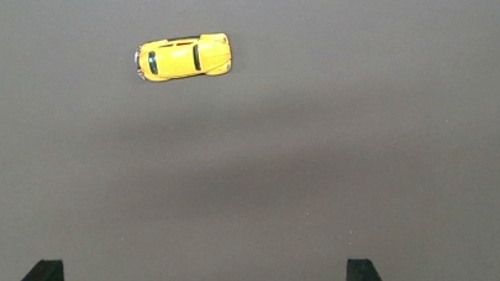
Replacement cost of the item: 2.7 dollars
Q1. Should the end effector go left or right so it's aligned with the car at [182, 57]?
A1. left

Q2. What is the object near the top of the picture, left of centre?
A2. A yellow toy car.

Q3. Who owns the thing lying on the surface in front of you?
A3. I can't tell from the photo.

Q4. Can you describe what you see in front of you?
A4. I see a plain grey surface with a small yellow toy car lying on it. Two dark tips, probably my gripper's fingers, show at the bottom edge of the view.

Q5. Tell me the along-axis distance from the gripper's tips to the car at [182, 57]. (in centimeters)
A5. approx. 37.8 cm

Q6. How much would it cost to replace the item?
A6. 2.7 dollars.

